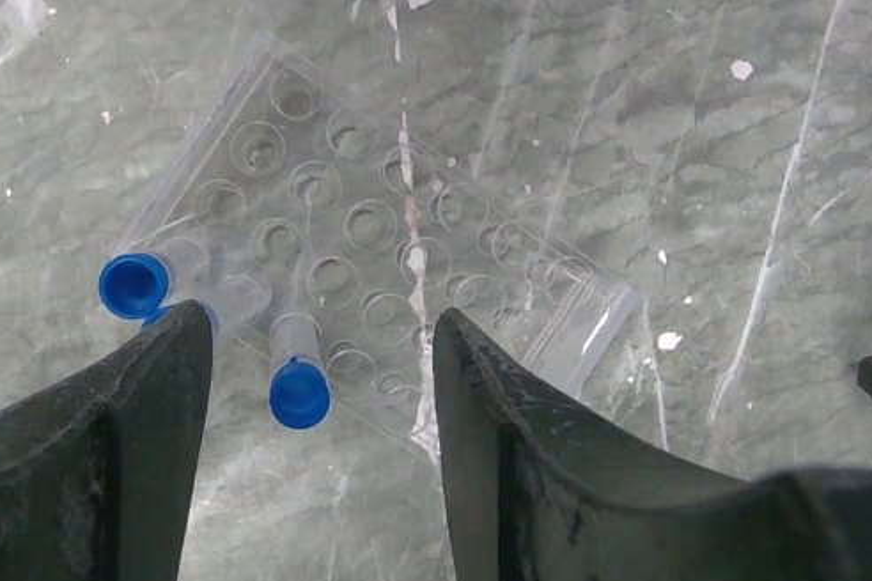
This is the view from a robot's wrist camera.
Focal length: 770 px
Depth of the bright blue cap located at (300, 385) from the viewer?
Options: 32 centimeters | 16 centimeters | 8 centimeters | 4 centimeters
16 centimeters
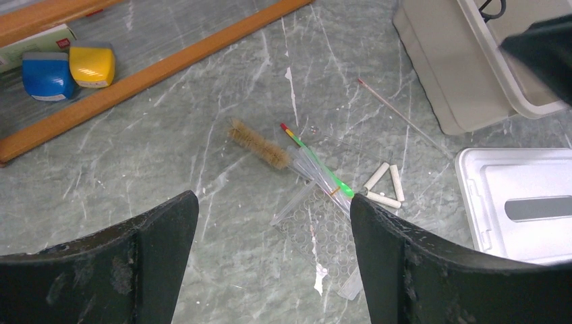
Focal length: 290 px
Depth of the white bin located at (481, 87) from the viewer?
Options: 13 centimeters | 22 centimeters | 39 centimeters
39 centimeters
